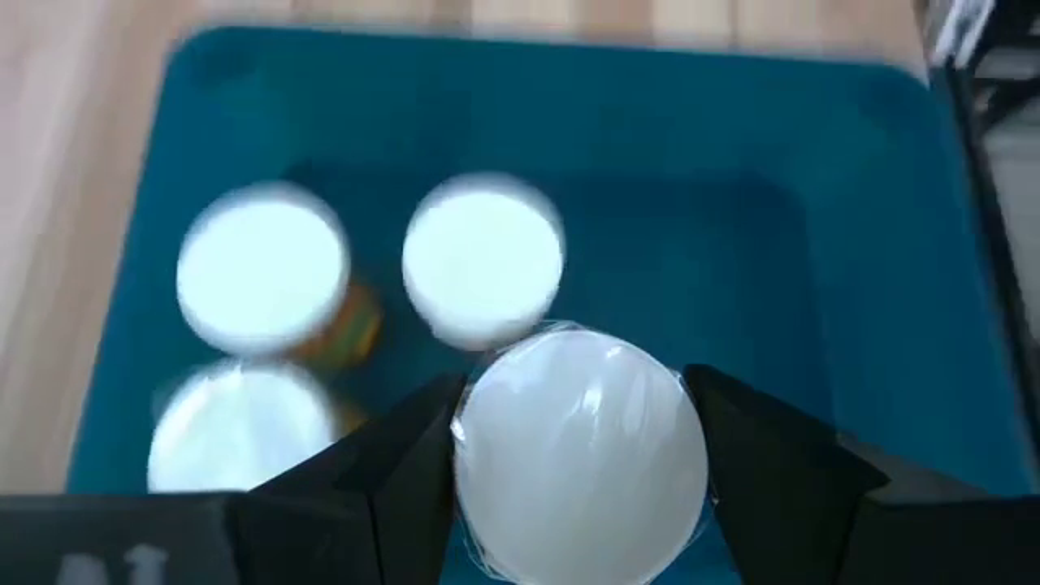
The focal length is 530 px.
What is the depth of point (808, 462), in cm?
6.5
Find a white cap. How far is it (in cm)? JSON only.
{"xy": [265, 254], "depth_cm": 14.4}
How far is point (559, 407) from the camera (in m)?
0.09
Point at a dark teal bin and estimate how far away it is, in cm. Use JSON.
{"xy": [749, 177], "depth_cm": 23.8}
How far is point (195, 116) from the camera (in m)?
0.17
